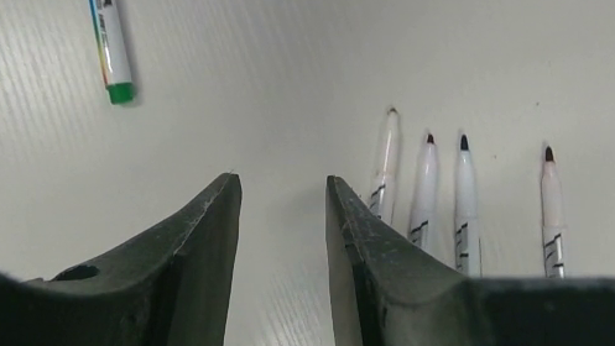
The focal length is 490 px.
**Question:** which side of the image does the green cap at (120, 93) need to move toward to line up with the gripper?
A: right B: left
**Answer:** A

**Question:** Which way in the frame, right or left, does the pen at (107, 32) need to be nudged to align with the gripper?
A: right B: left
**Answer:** A

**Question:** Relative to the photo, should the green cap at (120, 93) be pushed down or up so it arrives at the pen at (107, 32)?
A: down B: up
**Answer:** B

